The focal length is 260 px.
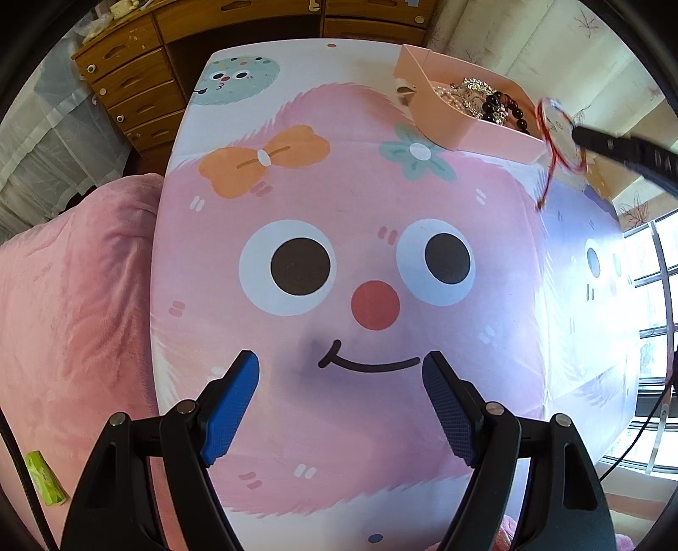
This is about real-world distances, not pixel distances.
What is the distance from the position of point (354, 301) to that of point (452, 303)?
0.07m

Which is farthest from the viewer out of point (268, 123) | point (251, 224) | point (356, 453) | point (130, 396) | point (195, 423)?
point (130, 396)

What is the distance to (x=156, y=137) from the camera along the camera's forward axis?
2.547ft

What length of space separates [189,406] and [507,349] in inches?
8.65

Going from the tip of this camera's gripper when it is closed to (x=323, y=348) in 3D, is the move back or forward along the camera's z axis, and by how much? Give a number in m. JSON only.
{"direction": "forward", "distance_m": 0.039}

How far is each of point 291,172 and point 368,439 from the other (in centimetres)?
20.9

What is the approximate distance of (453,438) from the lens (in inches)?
2.98

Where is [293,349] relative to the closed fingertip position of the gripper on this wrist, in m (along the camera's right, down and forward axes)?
(-0.029, 0.006, 0.037)

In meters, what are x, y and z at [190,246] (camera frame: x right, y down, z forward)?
(-0.112, -0.031, 0.174)

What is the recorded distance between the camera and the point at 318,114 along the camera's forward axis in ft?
0.68

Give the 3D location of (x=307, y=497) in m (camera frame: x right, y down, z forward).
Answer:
(-0.023, 0.155, 0.146)

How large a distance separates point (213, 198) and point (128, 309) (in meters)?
0.29

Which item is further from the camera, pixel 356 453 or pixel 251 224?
pixel 251 224

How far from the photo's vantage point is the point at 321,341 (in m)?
0.17

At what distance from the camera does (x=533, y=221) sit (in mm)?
208

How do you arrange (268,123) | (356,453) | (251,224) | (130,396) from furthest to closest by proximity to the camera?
(130,396) → (268,123) → (251,224) → (356,453)

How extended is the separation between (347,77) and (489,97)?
0.16m

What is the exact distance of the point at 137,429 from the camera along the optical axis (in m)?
0.06

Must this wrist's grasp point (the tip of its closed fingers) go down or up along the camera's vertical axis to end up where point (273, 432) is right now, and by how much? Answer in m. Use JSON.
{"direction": "down", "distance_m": 0.064}

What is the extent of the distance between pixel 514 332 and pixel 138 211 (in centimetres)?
54.7

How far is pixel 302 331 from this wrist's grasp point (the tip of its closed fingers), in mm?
46

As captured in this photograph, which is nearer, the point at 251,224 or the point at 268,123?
the point at 251,224

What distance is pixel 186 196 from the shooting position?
0.595 ft

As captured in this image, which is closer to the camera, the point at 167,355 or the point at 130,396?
the point at 167,355

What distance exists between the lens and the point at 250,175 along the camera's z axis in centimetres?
18.9

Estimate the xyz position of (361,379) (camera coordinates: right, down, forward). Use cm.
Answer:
(1.6, 6.2, 16.7)

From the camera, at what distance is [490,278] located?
18.9 cm
